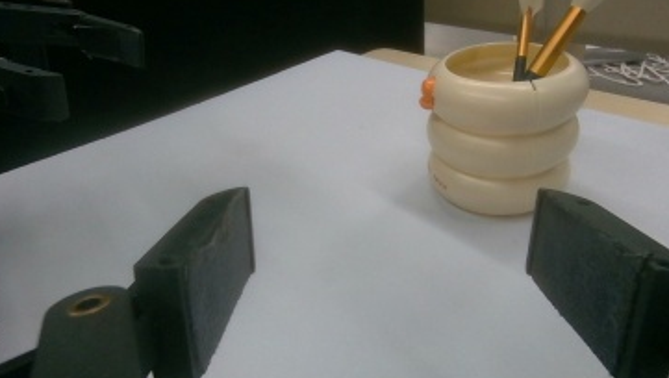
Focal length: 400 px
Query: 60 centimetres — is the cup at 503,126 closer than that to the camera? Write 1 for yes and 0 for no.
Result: 1
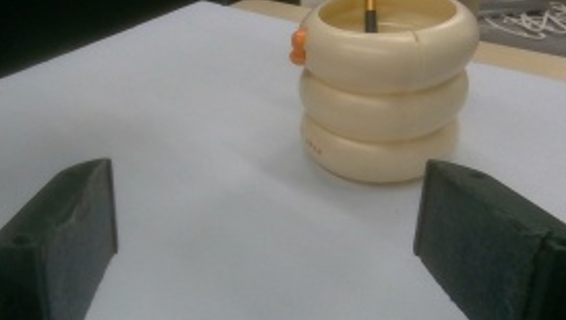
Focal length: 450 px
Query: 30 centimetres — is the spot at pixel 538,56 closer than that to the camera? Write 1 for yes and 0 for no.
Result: 0
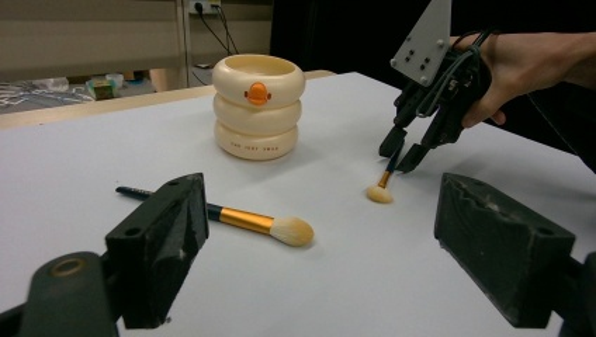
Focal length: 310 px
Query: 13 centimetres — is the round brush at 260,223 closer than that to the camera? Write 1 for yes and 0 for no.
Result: 0
